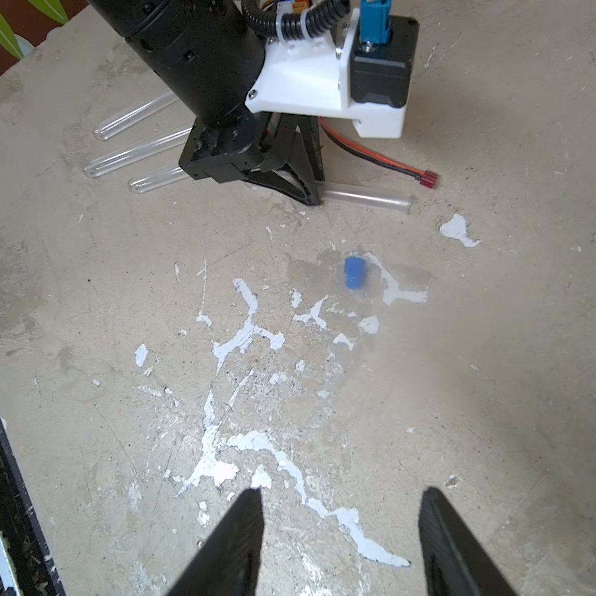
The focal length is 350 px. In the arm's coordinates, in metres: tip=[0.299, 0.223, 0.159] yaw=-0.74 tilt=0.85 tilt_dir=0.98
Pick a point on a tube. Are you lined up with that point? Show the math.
Tube: pixel (144, 109)
Going straight down, the gripper lands at: (376, 479)
Error right in the image ≈ -0.241 m
Error up in the image ≈ 0.339 m
Image right, in the arm's axes = (cos(yaw), sin(yaw)) = (cos(-0.74), sin(-0.74)) = (0.738, -0.674)
Image up, in the arm's axes = (-sin(yaw), cos(yaw)) = (0.674, 0.738)
Move = error right × image right + error up × image up = -0.241 × (0.738, -0.674) + 0.339 × (0.674, 0.738) = (0.051, 0.413) m
New position = tip + move = (0.299, 0.223) + (0.051, 0.413) = (0.350, 0.636) m
Length of the move = √(0.051² + 0.413²) = 0.416 m
Lined up (within 0.02 m)? 0.416 ≥ 0.02, so no
